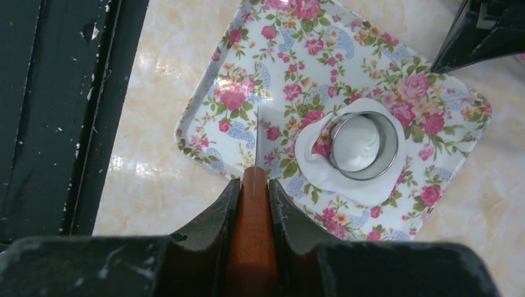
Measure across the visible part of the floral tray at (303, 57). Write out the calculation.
Physical size ≈ 30.9 cm
Edges: (213, 53), (450, 180)
Size in the image = √((450 - 213)² + (180 - 53)²) = 269 px
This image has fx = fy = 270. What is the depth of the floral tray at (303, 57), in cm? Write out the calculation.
Distance from the camera = focal length · physical size / size in the image = 270 · 30.9 / 269 = 31.0 cm
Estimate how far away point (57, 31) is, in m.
0.272
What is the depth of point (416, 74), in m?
0.295
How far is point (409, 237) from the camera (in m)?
0.324
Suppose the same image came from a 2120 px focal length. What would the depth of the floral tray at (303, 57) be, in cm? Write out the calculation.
Distance from the camera = focal length · physical size / size in the image = 2120 · 30.9 / 269 = 243.5 cm
